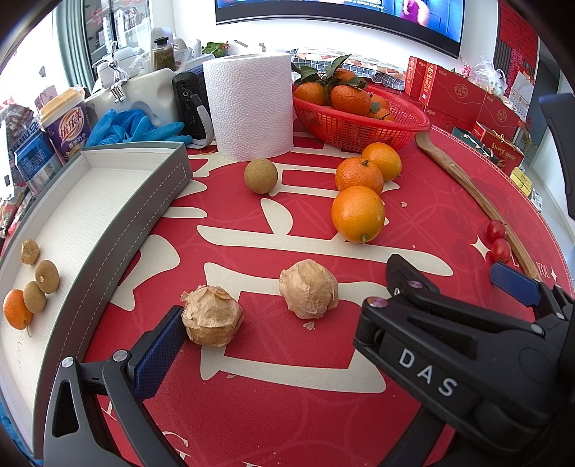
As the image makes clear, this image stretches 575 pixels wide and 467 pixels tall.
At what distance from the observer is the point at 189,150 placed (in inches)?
8.52

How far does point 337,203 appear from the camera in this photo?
12.9cm

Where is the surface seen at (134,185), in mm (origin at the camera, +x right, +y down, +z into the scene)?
(-145, -58, 174)

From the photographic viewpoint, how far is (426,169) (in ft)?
0.669

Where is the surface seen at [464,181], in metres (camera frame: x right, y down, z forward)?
(0.211, -0.074, 0.185)

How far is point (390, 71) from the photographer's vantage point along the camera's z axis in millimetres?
986

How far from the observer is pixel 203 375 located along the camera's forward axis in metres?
0.094

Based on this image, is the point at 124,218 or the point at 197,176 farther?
the point at 197,176

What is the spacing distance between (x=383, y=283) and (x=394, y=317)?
0.065m

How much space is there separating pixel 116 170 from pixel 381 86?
1476 millimetres

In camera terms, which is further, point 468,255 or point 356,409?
point 468,255

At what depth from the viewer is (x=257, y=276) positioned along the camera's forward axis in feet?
0.419

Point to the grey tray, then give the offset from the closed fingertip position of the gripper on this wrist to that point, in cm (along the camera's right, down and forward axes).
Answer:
[119, 219], offset (-10.1, -5.0, -2.2)

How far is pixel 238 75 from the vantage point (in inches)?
5.12

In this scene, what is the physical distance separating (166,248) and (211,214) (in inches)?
1.63

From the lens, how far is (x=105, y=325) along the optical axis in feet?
0.339

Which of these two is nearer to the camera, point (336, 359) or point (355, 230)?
point (336, 359)

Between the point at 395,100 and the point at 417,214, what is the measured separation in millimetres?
191
